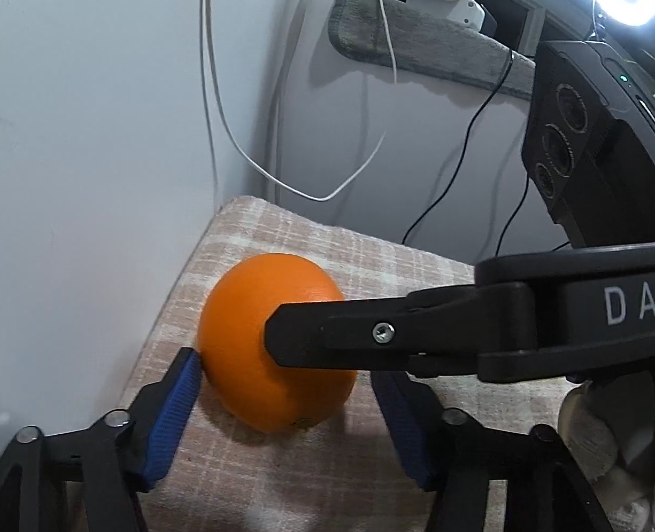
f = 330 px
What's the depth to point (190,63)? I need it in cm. 12 cm
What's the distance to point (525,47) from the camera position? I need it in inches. 33 in
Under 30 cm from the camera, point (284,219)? yes
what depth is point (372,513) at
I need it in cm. 11 cm
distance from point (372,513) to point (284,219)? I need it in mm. 197 mm
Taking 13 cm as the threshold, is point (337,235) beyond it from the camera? yes
